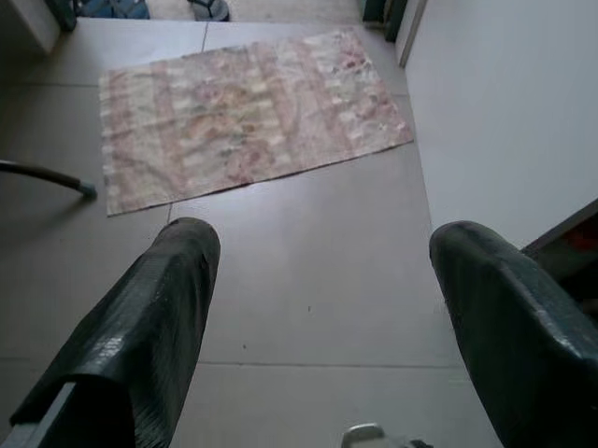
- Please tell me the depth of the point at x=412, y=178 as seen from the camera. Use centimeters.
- About 78.7 centimeters from the camera.
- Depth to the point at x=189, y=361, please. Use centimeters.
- Approximately 7.7 centimeters.
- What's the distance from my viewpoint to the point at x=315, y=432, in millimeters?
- Maybe 568 millimeters.
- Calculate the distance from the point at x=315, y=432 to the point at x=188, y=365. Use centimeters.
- About 56.6 centimeters apart.
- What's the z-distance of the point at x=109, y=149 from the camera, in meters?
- 0.794 meters.
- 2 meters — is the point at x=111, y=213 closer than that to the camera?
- Yes.
